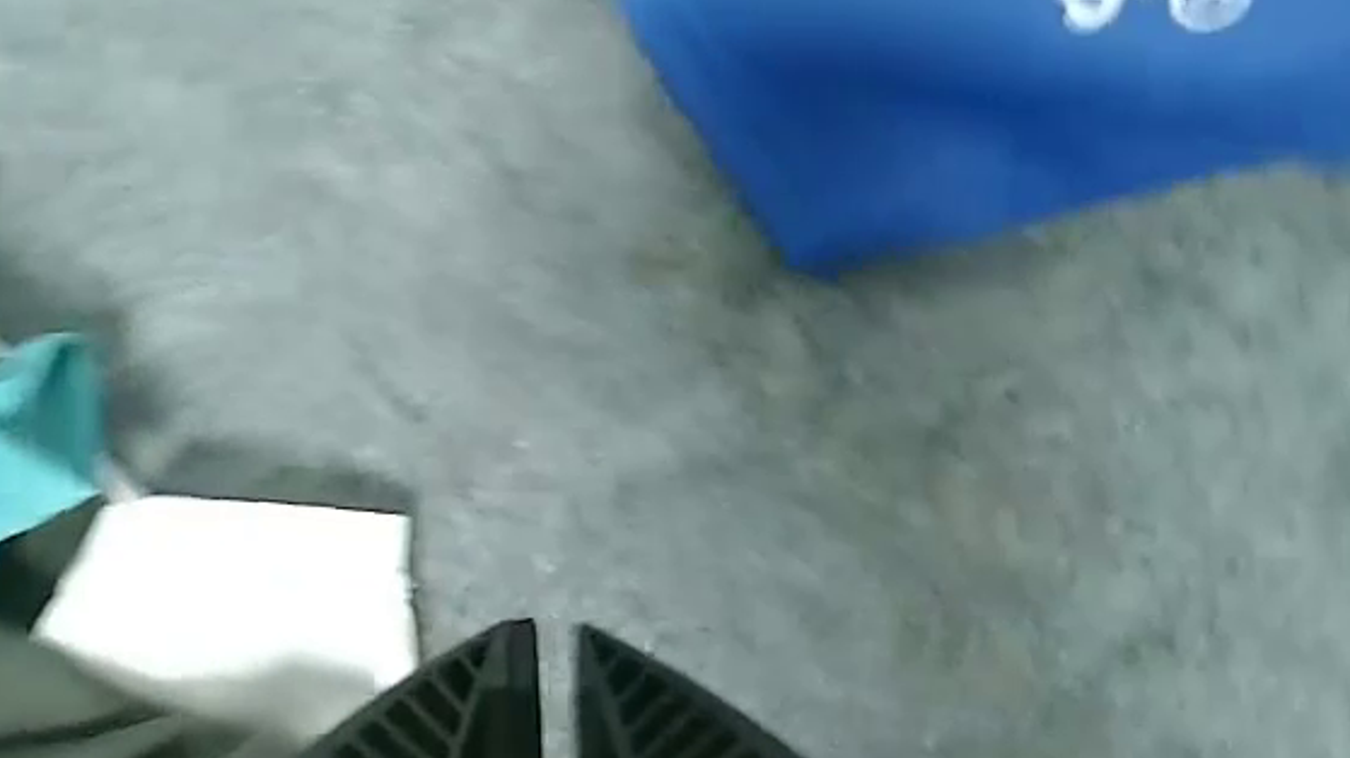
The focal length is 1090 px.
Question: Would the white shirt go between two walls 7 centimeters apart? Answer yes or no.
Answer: Yes.

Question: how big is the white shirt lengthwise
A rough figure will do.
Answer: Approx. 8 centimeters.

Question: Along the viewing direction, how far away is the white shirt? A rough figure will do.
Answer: Approx. 24 centimeters.

